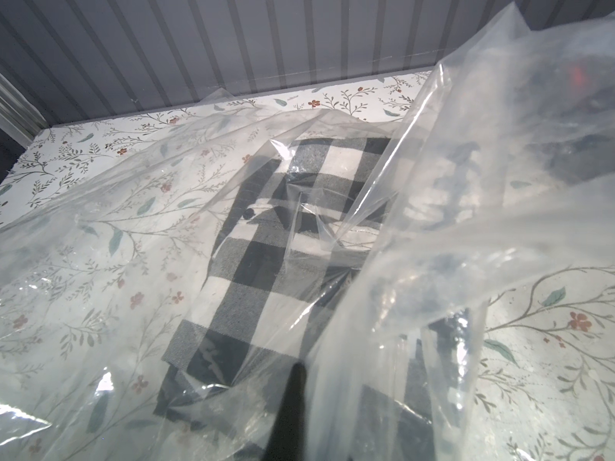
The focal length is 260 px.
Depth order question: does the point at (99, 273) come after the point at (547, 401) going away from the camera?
Yes
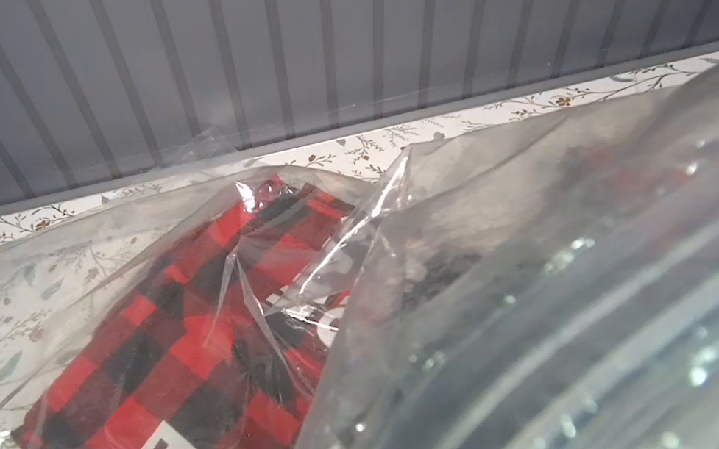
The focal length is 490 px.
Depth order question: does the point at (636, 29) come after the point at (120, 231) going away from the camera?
Yes
